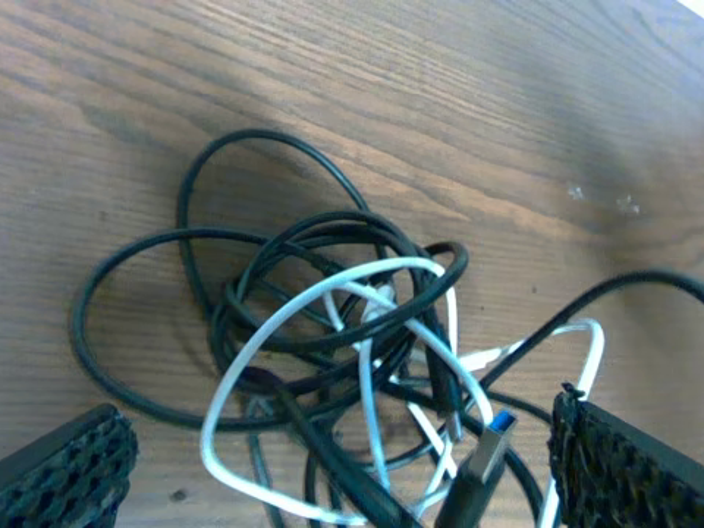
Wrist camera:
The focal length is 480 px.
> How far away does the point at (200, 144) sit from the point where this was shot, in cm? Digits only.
22.0
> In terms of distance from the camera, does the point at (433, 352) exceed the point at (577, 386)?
no
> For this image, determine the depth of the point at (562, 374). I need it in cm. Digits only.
28.7
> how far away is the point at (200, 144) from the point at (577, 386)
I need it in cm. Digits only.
25.2
